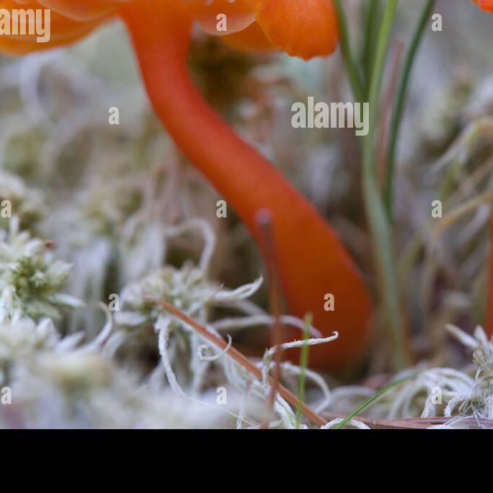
estimated width of the mushroom stem located at (254,191) (inches): 0.2
the mushroom stem located at (254,191) end-to-end length (inches): 1.4
